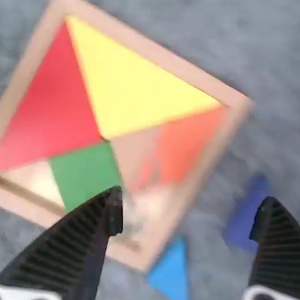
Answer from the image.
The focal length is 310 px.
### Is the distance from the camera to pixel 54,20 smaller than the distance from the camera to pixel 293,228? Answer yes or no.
no

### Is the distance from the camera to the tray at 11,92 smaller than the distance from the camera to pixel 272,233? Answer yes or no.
no

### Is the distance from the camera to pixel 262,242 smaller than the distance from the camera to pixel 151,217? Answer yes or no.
yes

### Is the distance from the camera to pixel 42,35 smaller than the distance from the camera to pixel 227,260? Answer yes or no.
yes

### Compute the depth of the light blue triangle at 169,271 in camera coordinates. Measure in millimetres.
approx. 191 mm

